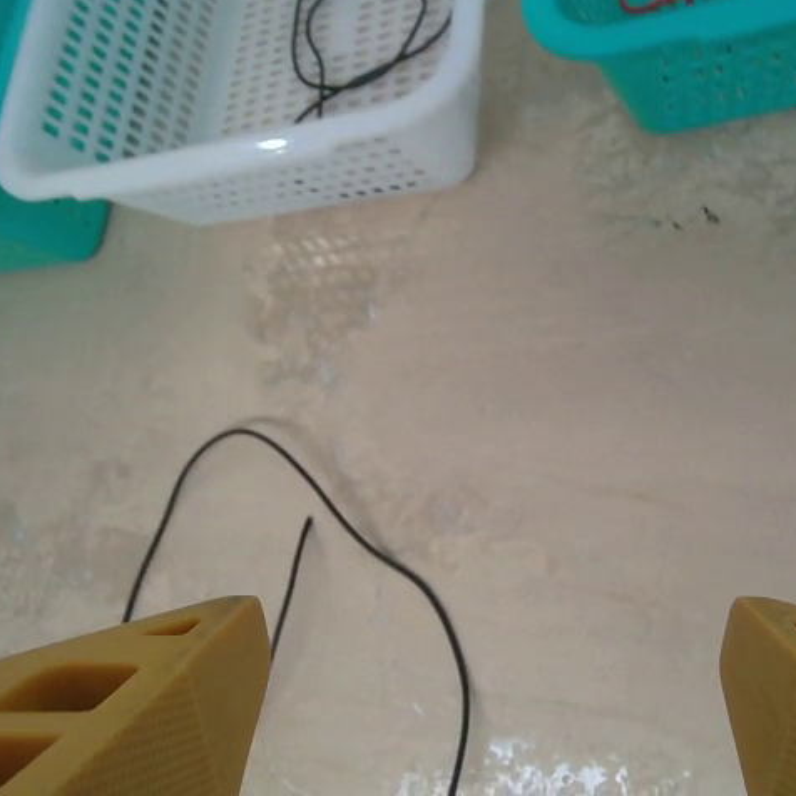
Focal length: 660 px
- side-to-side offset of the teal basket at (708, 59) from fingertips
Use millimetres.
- 85 millimetres right
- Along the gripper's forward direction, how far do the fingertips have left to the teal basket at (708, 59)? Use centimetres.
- 23.1 centimetres
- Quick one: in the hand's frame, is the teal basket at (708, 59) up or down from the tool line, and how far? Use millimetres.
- 73 millimetres up
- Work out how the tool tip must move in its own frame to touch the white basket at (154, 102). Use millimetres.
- 216 millimetres left, 49 millimetres up, 375 millimetres forward
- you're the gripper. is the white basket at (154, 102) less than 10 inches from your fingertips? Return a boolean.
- false
